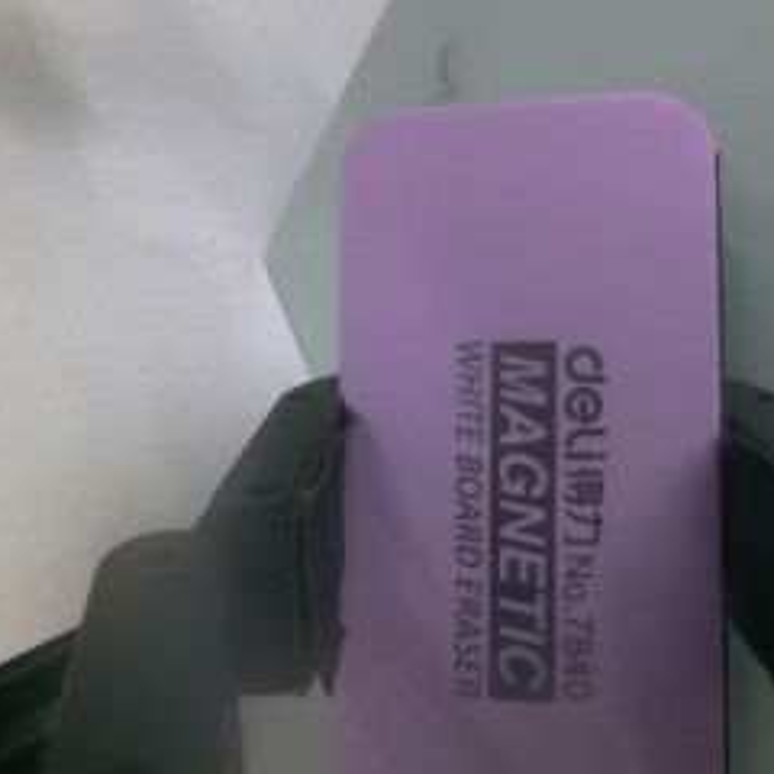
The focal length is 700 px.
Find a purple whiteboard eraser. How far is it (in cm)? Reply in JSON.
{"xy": [530, 665], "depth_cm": 8.7}
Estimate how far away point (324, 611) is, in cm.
7.8
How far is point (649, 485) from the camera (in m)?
0.085
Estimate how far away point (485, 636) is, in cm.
8.9
